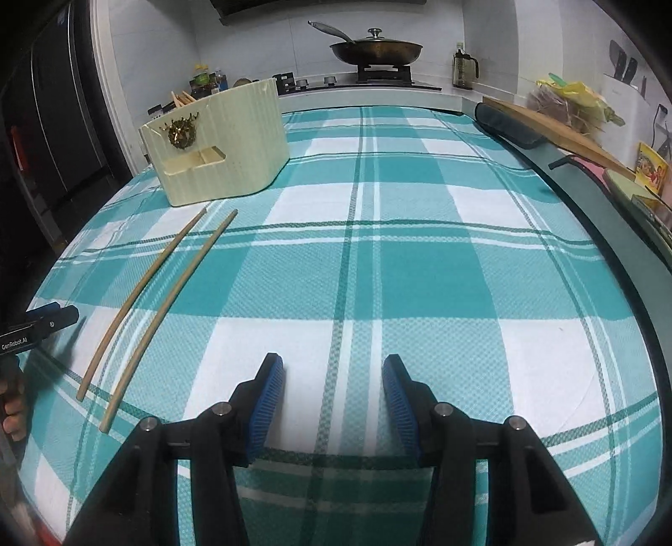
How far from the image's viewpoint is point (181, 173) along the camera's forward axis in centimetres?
24.4

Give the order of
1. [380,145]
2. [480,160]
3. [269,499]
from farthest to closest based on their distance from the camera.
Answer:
[380,145], [480,160], [269,499]

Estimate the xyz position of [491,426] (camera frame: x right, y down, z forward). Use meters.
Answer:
(0.055, 0.046, 0.067)

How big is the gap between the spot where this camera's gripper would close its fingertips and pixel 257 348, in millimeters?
45

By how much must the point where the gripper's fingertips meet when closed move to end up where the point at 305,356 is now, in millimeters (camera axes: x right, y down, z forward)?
(-15, -1, 5)

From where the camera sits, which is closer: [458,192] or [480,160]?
[458,192]

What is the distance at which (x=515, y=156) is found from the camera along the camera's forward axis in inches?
11.94

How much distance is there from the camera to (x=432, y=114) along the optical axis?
478 mm

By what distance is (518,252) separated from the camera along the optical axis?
0.165 m

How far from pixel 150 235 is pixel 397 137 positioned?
386mm

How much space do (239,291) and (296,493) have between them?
13.1cm

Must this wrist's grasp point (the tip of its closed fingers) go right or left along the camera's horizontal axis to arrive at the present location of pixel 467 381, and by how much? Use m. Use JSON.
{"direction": "right", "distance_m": 0.068}

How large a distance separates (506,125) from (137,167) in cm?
103.8

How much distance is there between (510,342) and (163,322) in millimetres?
230

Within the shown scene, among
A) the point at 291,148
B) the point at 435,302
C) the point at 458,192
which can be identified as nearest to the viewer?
the point at 435,302

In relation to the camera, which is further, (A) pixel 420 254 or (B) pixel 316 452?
(A) pixel 420 254

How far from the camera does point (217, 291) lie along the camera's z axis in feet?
0.569

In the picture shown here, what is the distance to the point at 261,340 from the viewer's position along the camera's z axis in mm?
144

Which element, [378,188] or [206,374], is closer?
[206,374]

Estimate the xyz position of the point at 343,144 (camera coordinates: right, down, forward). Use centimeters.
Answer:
(1.8, -22.1, 34.5)

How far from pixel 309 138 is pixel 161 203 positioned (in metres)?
0.263

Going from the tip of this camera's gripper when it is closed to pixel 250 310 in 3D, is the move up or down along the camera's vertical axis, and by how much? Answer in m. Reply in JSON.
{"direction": "up", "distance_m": 0.024}

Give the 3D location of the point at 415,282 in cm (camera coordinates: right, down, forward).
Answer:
(5.3, -0.5, 15.9)

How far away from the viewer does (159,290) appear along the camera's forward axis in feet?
0.594

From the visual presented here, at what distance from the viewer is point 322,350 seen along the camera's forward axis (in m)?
0.136

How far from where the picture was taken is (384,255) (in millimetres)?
178

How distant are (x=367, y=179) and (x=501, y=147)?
305mm
